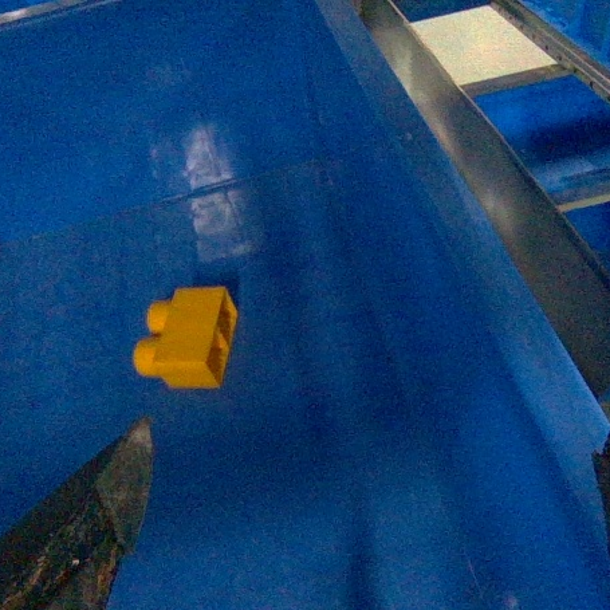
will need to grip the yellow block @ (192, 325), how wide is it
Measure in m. 0.060 m.
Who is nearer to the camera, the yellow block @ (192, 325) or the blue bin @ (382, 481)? The blue bin.
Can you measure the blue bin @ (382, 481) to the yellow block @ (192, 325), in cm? 15.9 cm.
